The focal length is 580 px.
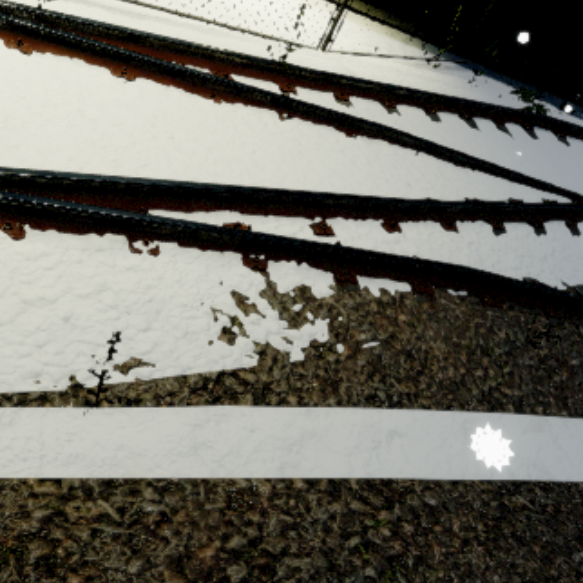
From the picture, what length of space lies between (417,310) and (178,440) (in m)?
2.19

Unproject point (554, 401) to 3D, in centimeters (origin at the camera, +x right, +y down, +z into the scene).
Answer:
(211, 88, 455)

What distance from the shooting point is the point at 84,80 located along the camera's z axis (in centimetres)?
462

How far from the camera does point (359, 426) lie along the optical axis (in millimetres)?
3600

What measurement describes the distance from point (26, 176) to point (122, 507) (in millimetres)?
1941

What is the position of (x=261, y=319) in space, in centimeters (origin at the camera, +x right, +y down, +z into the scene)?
(-18, 18, 372)

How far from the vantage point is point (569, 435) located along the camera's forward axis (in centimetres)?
440

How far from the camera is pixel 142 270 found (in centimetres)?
351

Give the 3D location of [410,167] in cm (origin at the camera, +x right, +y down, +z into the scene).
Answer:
(125, -129, 600)

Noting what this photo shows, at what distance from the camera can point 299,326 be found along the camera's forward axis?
12.6 feet

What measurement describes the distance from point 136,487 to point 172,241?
1573 mm

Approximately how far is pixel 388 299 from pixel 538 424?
1.48 metres

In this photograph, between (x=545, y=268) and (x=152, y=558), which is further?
(x=545, y=268)

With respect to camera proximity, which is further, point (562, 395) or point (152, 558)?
point (562, 395)

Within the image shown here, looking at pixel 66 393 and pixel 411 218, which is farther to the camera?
pixel 411 218

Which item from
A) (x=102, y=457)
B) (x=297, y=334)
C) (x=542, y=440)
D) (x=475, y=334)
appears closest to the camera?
(x=102, y=457)

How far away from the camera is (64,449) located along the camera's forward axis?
2773 millimetres

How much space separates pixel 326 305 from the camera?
4.05 metres

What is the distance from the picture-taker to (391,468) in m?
3.48

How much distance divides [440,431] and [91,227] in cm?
259

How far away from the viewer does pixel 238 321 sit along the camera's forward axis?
143 inches

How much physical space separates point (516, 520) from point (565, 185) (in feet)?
17.7

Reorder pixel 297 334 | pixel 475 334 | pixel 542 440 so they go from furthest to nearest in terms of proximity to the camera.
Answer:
pixel 475 334
pixel 542 440
pixel 297 334
